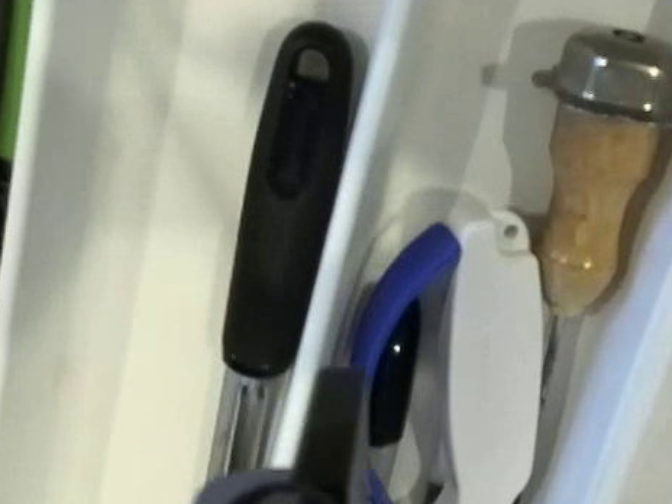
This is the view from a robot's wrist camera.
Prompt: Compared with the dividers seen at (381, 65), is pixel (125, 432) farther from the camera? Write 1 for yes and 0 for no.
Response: 1

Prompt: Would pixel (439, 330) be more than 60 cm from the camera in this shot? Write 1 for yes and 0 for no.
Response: 0

